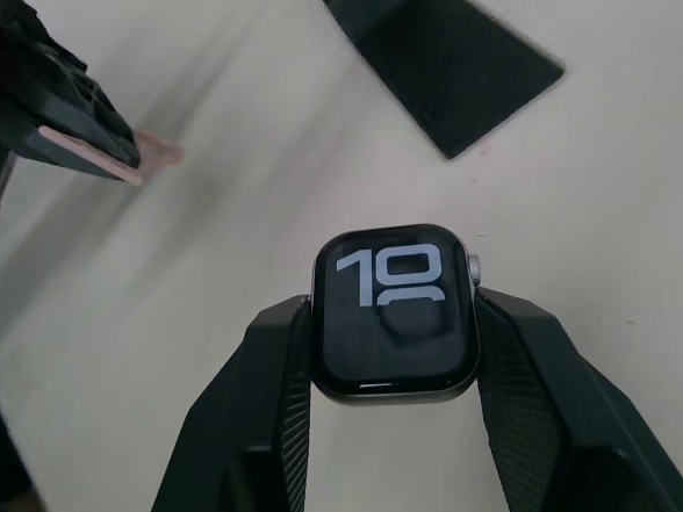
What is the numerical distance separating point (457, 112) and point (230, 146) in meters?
0.127

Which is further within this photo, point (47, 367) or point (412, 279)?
point (47, 367)

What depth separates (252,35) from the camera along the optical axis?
0.292 m

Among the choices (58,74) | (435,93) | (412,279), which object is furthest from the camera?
(435,93)

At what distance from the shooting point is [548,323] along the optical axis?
75 millimetres

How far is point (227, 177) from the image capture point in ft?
0.819

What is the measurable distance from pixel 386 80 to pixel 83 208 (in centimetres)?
21.3

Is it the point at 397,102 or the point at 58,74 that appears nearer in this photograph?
the point at 58,74

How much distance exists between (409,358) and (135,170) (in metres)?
0.117

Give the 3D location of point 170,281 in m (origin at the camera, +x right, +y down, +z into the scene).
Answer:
(-0.088, 0.013, 0.238)

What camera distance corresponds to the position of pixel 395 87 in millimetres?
219

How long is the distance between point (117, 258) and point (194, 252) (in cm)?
5.9

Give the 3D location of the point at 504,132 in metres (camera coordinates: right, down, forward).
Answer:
(0.066, -0.050, 0.187)

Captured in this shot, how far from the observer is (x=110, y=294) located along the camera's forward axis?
0.842 ft

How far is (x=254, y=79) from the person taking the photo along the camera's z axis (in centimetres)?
27.3

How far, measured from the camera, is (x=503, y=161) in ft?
0.599

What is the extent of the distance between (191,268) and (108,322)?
2.33 inches

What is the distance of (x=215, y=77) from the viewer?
0.291 meters

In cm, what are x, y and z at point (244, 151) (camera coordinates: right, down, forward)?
(-5.3, -5.7, 25.2)

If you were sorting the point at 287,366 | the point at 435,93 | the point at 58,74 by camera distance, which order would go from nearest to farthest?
the point at 287,366
the point at 58,74
the point at 435,93

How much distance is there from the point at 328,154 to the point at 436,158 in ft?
0.180

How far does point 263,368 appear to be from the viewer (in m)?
0.070

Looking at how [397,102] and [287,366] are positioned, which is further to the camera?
[397,102]
